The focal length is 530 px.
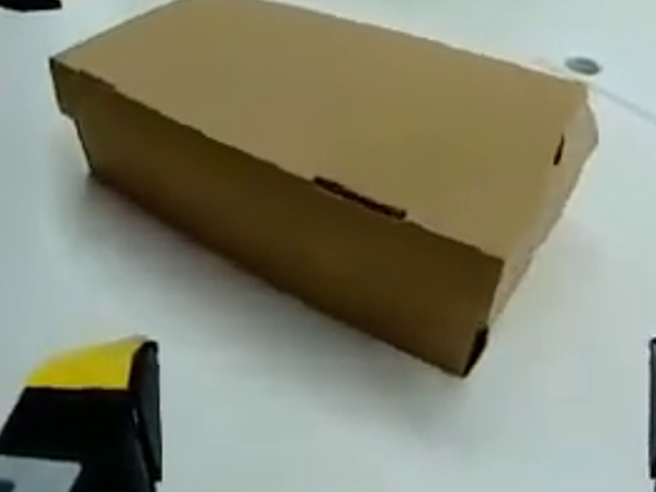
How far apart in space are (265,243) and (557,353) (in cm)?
15.7

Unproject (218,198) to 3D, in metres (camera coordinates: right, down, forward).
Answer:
(-0.055, -0.022, 0.261)

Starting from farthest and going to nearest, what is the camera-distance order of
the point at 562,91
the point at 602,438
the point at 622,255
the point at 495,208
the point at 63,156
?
1. the point at 63,156
2. the point at 622,255
3. the point at 562,91
4. the point at 602,438
5. the point at 495,208

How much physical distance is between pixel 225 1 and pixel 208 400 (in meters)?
0.27

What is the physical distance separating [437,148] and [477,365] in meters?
0.11

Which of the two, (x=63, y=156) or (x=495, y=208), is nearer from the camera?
(x=495, y=208)

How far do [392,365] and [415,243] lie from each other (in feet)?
0.28

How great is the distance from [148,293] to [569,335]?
8.97 inches

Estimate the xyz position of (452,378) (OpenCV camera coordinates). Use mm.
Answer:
(58, 66, 246)

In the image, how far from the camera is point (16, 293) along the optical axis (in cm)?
28.2

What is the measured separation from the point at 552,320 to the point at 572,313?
0.043 feet

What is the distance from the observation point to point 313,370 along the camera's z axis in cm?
25.3

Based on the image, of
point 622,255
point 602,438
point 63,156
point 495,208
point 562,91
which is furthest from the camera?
point 63,156

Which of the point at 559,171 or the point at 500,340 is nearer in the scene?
the point at 559,171

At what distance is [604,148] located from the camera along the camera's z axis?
364 mm

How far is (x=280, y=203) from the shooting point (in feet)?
0.75

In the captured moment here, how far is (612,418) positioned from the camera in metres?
0.22

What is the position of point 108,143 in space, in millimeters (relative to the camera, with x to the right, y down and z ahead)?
(-138, -57, 305)

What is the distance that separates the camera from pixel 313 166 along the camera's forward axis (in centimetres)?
21.3

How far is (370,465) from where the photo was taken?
21.8 centimetres

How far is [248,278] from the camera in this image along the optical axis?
0.963ft

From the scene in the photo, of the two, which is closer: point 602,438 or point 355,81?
point 602,438

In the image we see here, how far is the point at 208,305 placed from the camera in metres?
0.28
